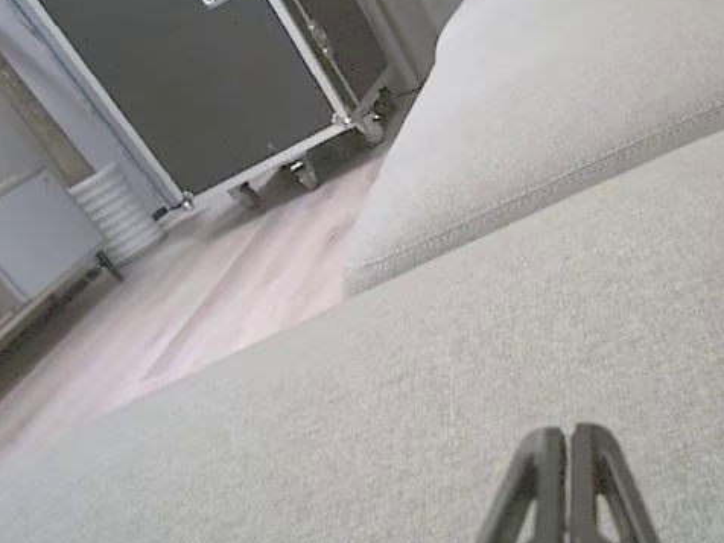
Prompt: What's the camera depth reading for the spot at column 364, row 394?
Response: about 33.4 centimeters

Prompt: Would you say the spot at column 397, row 384 sits under 10 centimeters away from the camera? Yes or no?
Response: no

Prompt: What's the depth to the spot at column 593, row 244?
Response: about 34.7 centimeters

Prompt: How far do you reckon the spot at column 397, row 384 is from the spot at column 364, row 394?
Response: about 1.8 centimeters

Prompt: Farther one, the spot at column 479, row 454 or the spot at column 218, row 300?
Response: the spot at column 218, row 300

Prompt: How much more depth does the spot at column 84, row 245 have than the spot at column 228, row 288?
Response: about 85.2 centimeters

